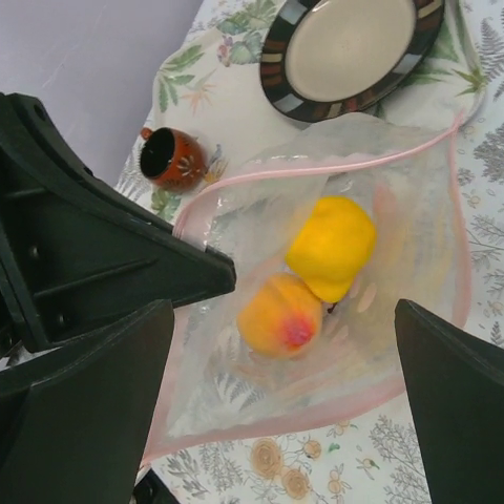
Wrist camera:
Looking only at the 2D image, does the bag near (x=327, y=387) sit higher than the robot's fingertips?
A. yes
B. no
B.
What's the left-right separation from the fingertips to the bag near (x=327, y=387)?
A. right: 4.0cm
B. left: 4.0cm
A.
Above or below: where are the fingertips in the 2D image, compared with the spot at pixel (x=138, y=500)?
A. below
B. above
B.
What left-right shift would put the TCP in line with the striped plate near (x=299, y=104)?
Right: 1.4cm
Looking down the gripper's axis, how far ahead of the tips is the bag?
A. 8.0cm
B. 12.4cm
A.
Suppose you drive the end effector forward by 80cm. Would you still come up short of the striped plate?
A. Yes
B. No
B.
